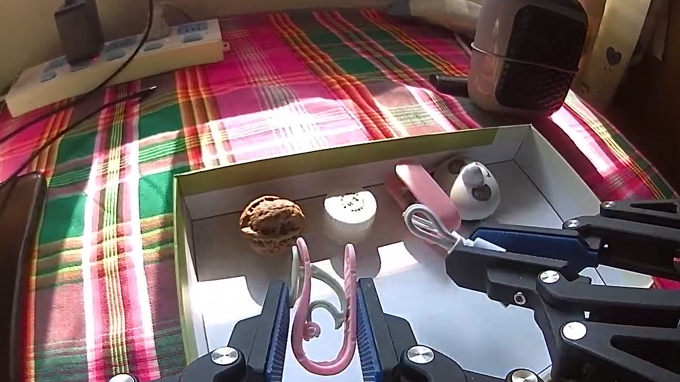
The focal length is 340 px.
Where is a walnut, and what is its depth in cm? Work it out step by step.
Pixel: (272, 221)
Edges: (253, 250), (286, 199)
Size in pixels = √((286 - 253)² + (250 - 199)²) = 61 px
Physical size ≈ 2.8 cm
Depth = focal length · physical size / size in pixels = 340 · 2.8 / 61 = 15.6 cm
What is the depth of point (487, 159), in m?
0.227
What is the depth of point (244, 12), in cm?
42.0
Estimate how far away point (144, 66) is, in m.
0.289
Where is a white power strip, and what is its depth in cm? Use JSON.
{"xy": [55, 80], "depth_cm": 25.7}
